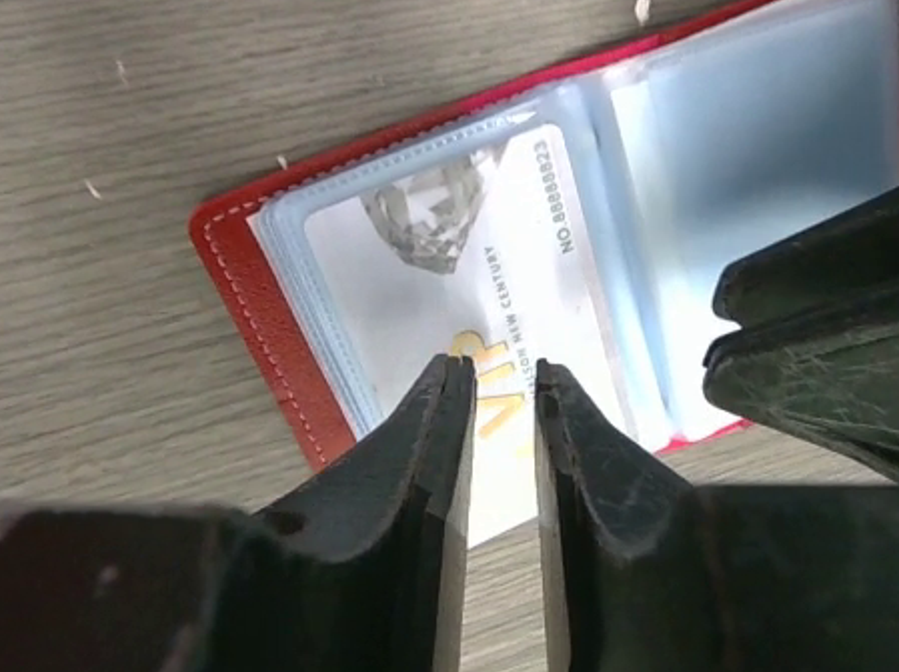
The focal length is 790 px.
A person stands in front of the camera, facing it. Which of their hands, left or right, is nearer to the red cover @ (243, 277)?
(a) left
(b) right
Answer: (b)
Which side of centre, left or right, is the only one the part of the red cover @ (243, 277) is present in?
(a) right
(b) left
Answer: (b)
